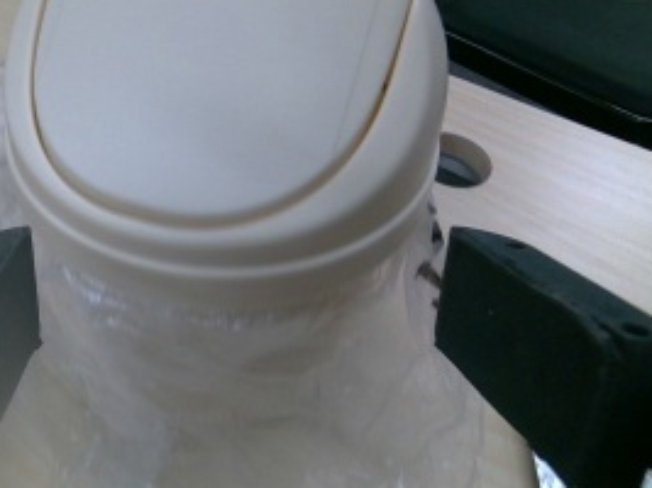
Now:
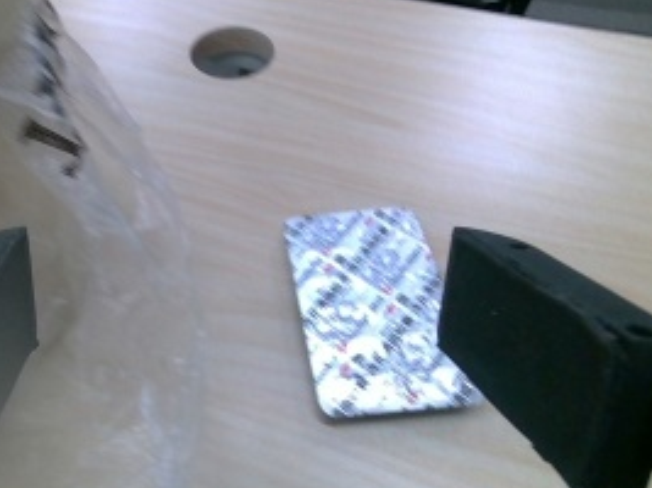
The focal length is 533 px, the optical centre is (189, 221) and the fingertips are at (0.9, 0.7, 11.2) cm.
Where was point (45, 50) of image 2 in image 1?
[432, 216]
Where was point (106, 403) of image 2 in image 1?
[365, 480]
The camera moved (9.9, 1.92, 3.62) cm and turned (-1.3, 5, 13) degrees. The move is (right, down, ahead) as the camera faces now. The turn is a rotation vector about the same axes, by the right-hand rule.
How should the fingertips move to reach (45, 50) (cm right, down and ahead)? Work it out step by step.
In image 1: (432, 216)
Lens distortion: small
Corrected for the turn = (432, 216) rotated by (1.3, -5, -13) degrees = (370, 157)
Shift in x = 370 - 45 = 325 px
Pixels from centre = 370 - 189 = 181 px
Depth = (focal length × move right - pixels from centre × move ahead) / shift = (533 × 9.9 - 181 × 3.62) / 325 = (5276.7 - 655.22) / 325 = 4621.48 / 325 = 14.2 cm
Right of the camera = (x - centre x) × depth / focal length = (45 - 189) × 14.2 / 533 = -3.8 cm
Down from the camera = (y - centre y) × depth / focal length = (50 - 221) × 14.2 / 533 = -4.6 cm
From the fingertips = (right, down, depth) - fingertips = (-3.8, -4.6, 14.2) - (0.9, 0.7, 11.2) = (-4.7, -5.3, 3.0) cm
Would closing now pinch that exact spot? no
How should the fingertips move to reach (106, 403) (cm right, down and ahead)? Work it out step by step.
In image 1: (365, 480)
Lens distortion: small
Corrected for the turn = (365, 480) rotated by (1.3, -5, -13) degrees = (363, 419)
Shift in x = 363 - 106 = 257 px
Pixels from centre = 363 - 189 = 174 px
Depth = (focal length × move right - pixels from centre × move ahead) / shift = (533 × 9.9 - 174 × 3.62) / 257 = (5276.7 - 629.88) / 257 = 4646.82 / 257 = 18.1 cm
Right of the camera = (x - centre x) × depth / focal length = (106 - 189) × 18.1 / 533 = -2.8 cm
Down from the camera = (y - centre y) × depth / focal length = (403 - 221) × 18.1 / 533 = 6.2 cm
From the fingertips = (right, down, depth) - fingertips = (-2.8, 6.2, 18.1) - (0.9, 0.7, 11.2) = (-3.7, 5.5, 6.9) cm
Would closing now pinch that exact spot? no
